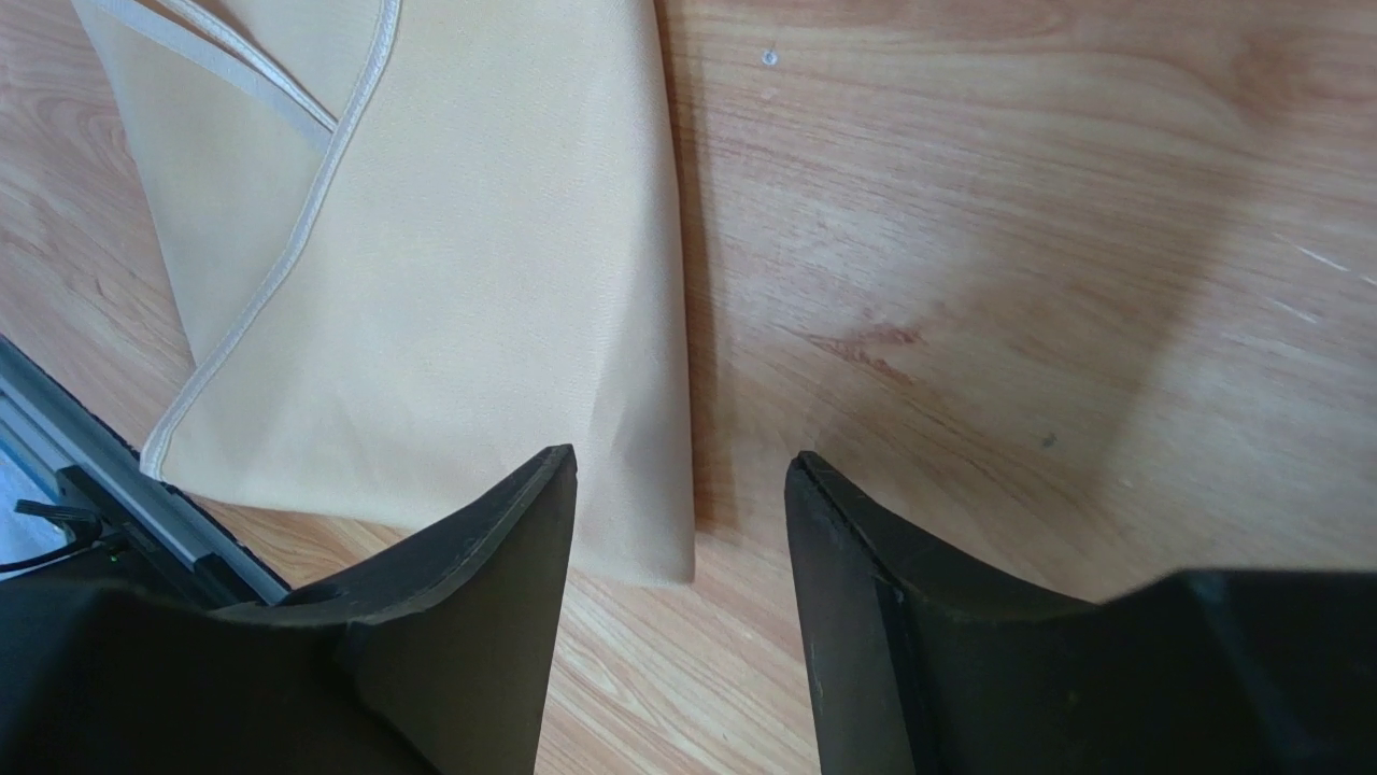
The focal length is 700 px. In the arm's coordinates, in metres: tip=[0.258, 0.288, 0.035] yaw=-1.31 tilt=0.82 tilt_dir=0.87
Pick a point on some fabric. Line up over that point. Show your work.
Fabric: pixel (427, 272)
Where the gripper would land: (720, 440)
Offset right in the image ≈ -0.097 m
Offset up in the image ≈ 0.037 m
Image right, in the arm's axes = (cos(yaw), sin(yaw)) = (cos(-1.31), sin(-1.31)) = (0.258, -0.966)
Image up, in the arm's axes = (-sin(yaw), cos(yaw)) = (0.966, 0.258)
Move = offset right · image right + offset up · image up = -0.097 · (0.258, -0.966) + 0.037 · (0.966, 0.258) = (0.011, 0.103) m
Target = tip + move = (0.258, 0.288) + (0.011, 0.103) = (0.269, 0.391) m
Distance to move = √(0.011² + 0.103²) = 0.104 m
Already lined up (within 0.02 m)? 0.104 ≥ 0.02, so no
